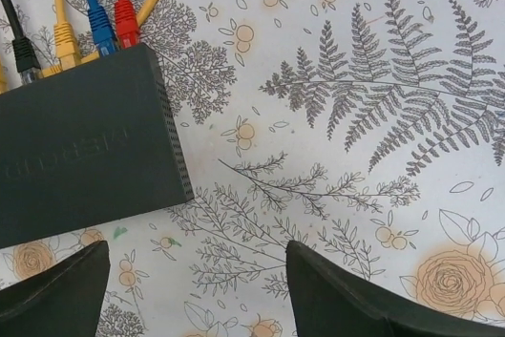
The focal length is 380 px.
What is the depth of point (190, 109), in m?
0.25
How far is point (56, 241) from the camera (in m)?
0.28
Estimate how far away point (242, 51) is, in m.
0.23
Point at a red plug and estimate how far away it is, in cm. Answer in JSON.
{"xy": [126, 25], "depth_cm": 23.2}
